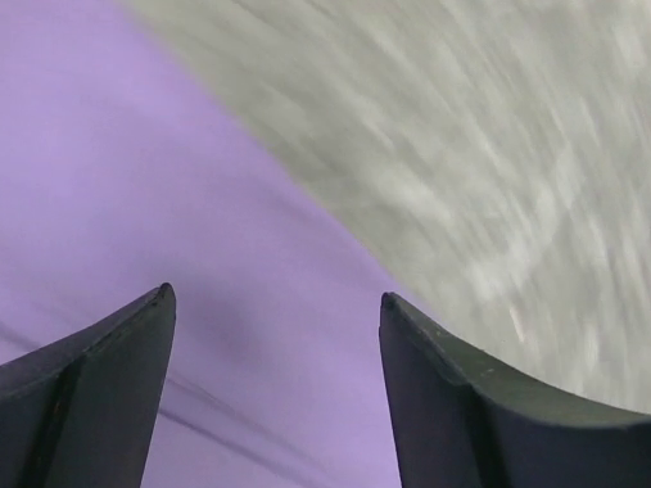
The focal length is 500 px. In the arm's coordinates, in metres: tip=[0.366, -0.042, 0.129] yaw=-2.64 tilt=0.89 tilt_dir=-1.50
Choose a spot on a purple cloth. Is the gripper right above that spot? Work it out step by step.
Purple cloth: at (68, 175)
Where the gripper would land: (180, 256)
Offset right in the picture ≈ -0.051 m
Offset up in the picture ≈ 0.040 m
Picture right, in the arm's axes = (cos(yaw), sin(yaw)) = (cos(-2.64), sin(-2.64)) = (-0.877, -0.481)
Picture up, in the arm's axes = (-sin(yaw), cos(yaw)) = (0.481, -0.877)
Move = offset right * picture right + offset up * picture up = -0.051 * (-0.877, -0.481) + 0.040 * (0.481, -0.877) = (0.064, -0.011) m
Goal = tip + move = (0.366, -0.042) + (0.064, -0.011) = (0.430, -0.053) m
Distance to move = sqrt(0.064^2 + (-0.011)^2) = 0.065 m
Lined up (within 0.02 m)? 0.065 >= 0.02, so no
